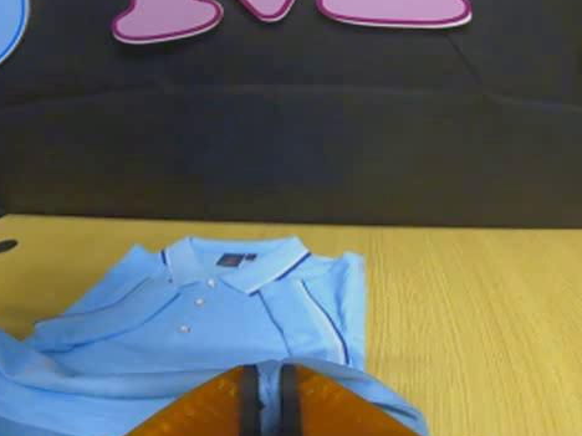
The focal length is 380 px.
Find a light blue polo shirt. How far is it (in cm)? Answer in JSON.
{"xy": [205, 307], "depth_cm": 37.5}
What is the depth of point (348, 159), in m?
0.45
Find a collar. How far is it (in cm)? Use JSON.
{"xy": [282, 251], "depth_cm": 46.2}
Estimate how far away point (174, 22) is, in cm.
33.7
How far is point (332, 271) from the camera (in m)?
0.42
